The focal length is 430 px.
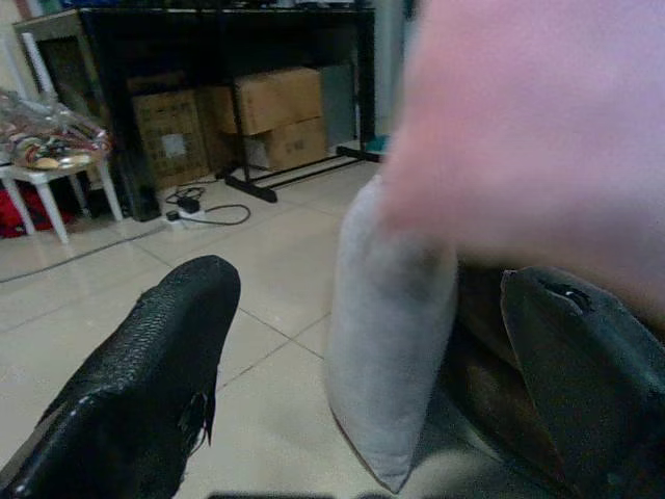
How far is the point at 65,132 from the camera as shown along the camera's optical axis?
4.215 ft

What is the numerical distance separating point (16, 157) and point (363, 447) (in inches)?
52.44

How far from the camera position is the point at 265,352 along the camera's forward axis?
0.88 metres

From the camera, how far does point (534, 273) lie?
0.14 meters

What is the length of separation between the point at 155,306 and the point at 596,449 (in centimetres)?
7.8

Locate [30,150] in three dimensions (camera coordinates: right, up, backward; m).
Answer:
(-0.922, 0.301, -1.256)

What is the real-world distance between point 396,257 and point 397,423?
0.24 m

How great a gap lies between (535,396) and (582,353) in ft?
0.08

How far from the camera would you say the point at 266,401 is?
30.12 inches

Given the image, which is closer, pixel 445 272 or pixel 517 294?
pixel 517 294

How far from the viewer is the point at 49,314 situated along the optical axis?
1.03 m

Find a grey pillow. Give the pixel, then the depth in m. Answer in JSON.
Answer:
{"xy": [390, 343], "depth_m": 0.538}

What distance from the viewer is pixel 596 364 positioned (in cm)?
7.0

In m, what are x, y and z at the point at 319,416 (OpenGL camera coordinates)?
(-0.032, -0.287, -0.729)

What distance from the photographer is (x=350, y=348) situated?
59.2 cm

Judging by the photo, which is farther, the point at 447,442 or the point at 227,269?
the point at 447,442

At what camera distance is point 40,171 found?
128.3 centimetres
